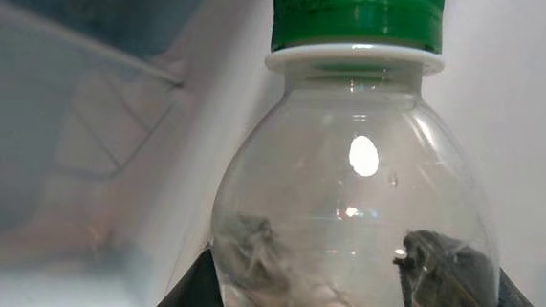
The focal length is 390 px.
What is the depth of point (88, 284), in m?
0.316
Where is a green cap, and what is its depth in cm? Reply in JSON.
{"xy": [317, 10], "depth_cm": 5.8}
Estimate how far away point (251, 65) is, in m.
0.246
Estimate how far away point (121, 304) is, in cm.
30.5
